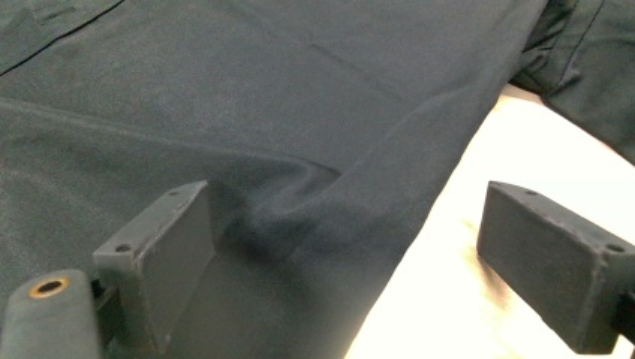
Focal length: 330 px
When the shirt near (225, 96) and the point at (174, 165) are compared by camera distance, the farther is the shirt near (225, 96).
When the point at (279, 97) and the point at (333, 307) are compared by camera distance, the farther is the point at (279, 97).
When the point at (475, 290) and the point at (515, 100) are compared by camera distance, the farther is the point at (515, 100).
As the crow flies, the shirt near (225, 96) to the point at (333, 307) is 9.2 centimeters.
From the lens, the point at (202, 177) is about 10.0 centimeters away.
The distance between the camera and the point at (421, 304) comes out to 9.4 centimeters.
